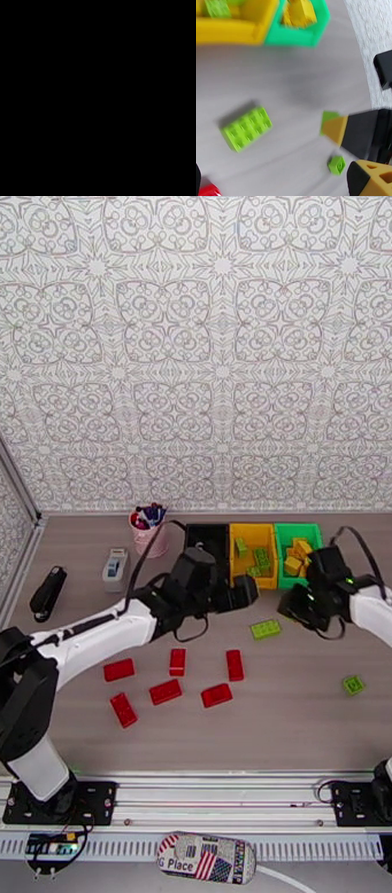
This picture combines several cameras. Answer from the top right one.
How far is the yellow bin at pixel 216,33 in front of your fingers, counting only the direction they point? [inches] 5.5 in
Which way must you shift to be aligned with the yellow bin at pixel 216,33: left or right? left
